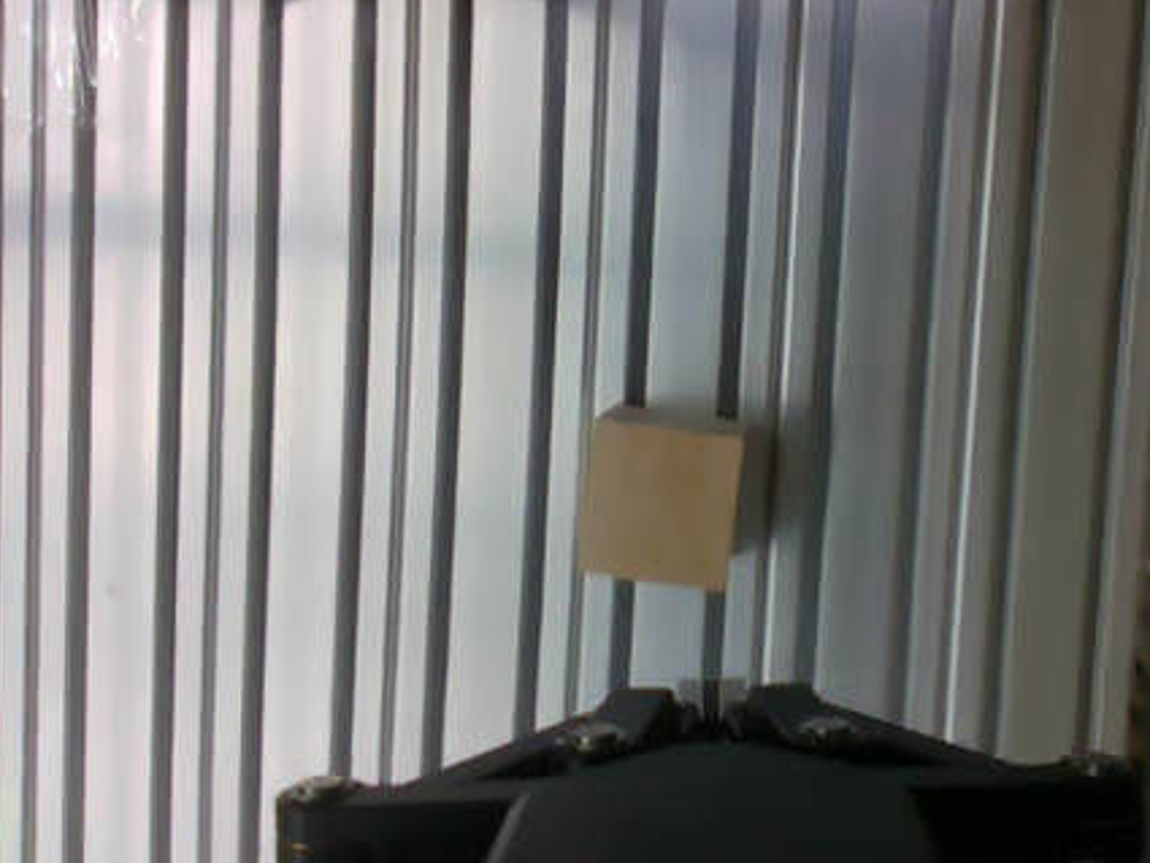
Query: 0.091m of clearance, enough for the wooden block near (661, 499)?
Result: yes
